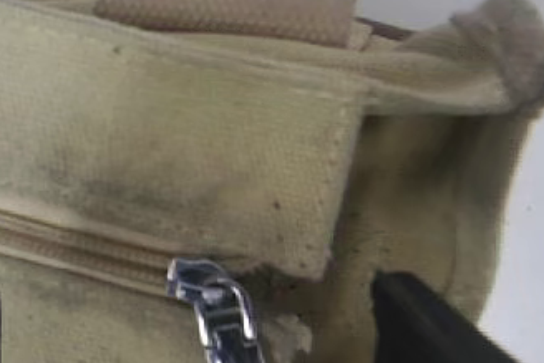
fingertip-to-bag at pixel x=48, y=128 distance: 5.5 cm.
